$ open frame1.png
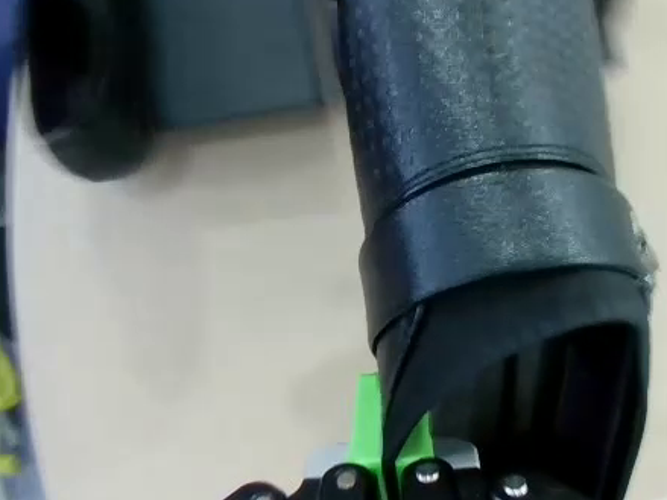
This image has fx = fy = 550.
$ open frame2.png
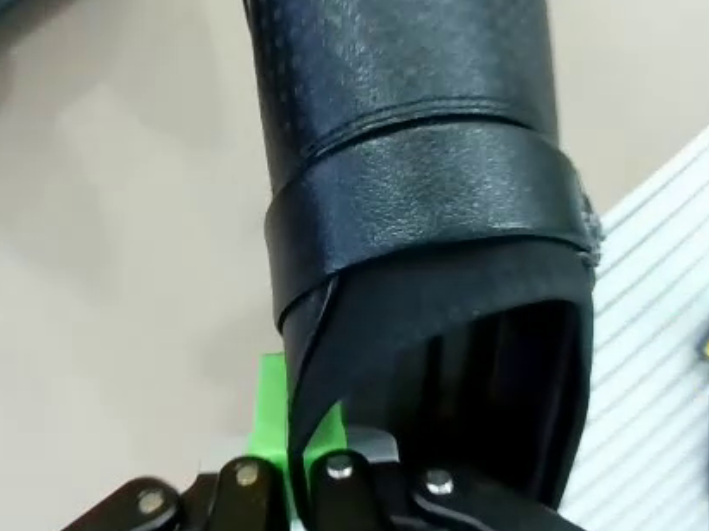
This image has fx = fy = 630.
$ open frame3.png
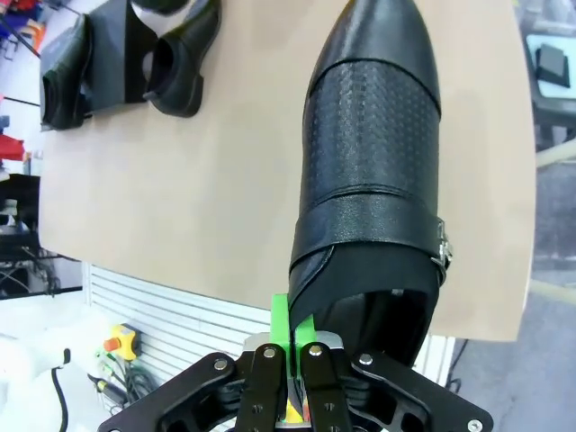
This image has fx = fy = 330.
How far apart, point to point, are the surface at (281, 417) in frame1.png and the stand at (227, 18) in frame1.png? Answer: Just about 29.7 cm.
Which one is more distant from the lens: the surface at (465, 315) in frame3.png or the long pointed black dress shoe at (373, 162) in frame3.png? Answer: The surface at (465, 315) in frame3.png, I'd say.
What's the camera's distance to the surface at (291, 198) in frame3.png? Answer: Roughly 46.7 cm from the viewpoint.
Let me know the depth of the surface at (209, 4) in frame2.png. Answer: Its depth is about 41.0 cm.
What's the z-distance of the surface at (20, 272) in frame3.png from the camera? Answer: The camera is 247.2 cm from the surface at (20, 272) in frame3.png.
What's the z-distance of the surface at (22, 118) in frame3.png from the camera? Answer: It's 293.5 cm away.
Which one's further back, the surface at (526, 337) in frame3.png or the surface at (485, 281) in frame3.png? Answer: I think the surface at (526, 337) in frame3.png.
